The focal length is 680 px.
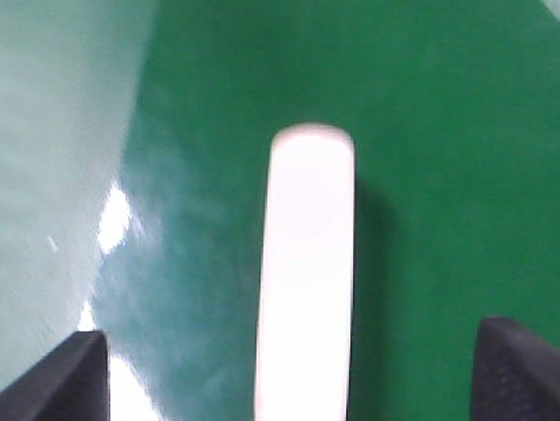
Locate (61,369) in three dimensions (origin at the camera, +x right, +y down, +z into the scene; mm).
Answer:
(-31, 23, 99)

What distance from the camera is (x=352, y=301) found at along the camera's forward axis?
345 mm

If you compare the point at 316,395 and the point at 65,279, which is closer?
the point at 316,395

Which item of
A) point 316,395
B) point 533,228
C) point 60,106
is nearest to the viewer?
point 316,395

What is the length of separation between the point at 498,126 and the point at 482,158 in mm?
22

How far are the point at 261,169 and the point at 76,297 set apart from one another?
118mm

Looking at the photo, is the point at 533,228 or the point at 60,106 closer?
the point at 533,228

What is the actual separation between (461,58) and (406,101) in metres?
0.042

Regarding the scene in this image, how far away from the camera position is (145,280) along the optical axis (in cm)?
35.6

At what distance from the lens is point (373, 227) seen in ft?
1.177

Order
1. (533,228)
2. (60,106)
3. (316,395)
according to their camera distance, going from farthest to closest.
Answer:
(60,106)
(533,228)
(316,395)

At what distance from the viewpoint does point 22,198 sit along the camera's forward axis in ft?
1.231

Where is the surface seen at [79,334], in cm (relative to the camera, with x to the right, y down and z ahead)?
(-3.2, 2.0, 11.0)

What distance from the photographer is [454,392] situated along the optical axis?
1.080 feet

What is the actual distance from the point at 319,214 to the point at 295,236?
15 mm

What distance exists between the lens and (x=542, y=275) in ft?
1.134

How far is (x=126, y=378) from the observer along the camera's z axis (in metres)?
0.340

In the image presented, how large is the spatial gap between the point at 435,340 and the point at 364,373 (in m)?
0.038

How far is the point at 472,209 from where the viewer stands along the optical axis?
1.180 feet

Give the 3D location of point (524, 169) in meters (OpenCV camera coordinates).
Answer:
(0.131, -0.022, 0.365)

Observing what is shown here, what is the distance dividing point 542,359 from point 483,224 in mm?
258

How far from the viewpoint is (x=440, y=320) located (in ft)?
1.118

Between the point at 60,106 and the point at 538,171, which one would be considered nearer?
the point at 538,171
